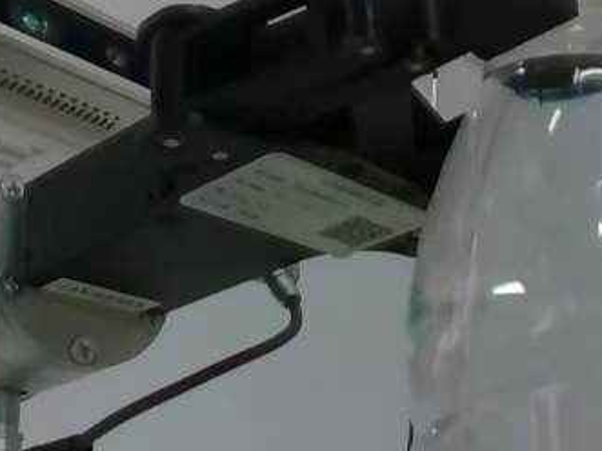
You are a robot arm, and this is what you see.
Query: What's the camera's distance to the surface at 244,324? (Unit: metres) Just the number.
Result: 0.836
Query: Work out how far the surface at 399,402 is from the camera's viewpoint. (Unit: metres) Just the number.
Result: 0.885
Query: distance camera the surface at 371,377
(Unit: metres) Just the number.
Result: 0.875
Query: What's the z-distance of the surface at 102,380 from the camera? (Unit: metres) Just the number.
Result: 0.801
